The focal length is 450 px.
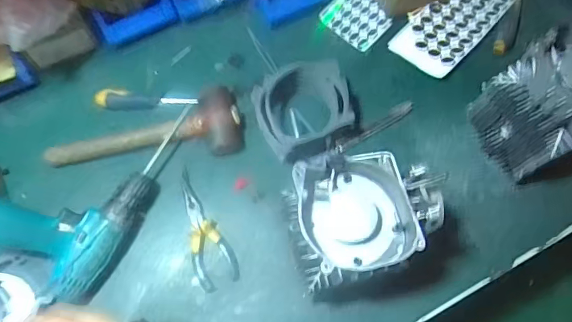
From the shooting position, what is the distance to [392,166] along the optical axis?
0.46 metres

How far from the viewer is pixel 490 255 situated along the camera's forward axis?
638mm

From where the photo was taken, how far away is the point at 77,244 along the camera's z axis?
1.895 feet

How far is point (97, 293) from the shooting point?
60.4 centimetres

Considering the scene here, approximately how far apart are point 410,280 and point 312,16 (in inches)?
17.40

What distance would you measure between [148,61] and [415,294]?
21.27 inches

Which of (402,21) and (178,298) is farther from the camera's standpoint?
(402,21)

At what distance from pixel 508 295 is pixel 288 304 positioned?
92.9 cm

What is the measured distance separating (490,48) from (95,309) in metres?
0.69

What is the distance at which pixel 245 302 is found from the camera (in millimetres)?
612

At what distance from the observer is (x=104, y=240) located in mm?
587

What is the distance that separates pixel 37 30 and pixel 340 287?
0.52 meters

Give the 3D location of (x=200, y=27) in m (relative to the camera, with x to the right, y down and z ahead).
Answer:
(-0.141, -0.220, 0.742)

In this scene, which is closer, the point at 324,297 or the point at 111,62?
the point at 324,297

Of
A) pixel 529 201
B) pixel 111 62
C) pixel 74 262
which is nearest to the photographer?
pixel 74 262

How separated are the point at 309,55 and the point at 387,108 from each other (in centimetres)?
15.7

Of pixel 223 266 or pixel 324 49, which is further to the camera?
pixel 324 49

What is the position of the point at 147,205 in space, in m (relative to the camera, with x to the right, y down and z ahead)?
(-0.198, 0.064, 0.647)

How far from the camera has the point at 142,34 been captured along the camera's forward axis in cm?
73.6

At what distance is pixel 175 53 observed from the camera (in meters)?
0.73

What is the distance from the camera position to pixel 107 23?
701 mm

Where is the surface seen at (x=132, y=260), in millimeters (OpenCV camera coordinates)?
(-212, 137, 623)

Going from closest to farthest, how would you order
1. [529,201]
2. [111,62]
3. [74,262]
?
[74,262], [529,201], [111,62]
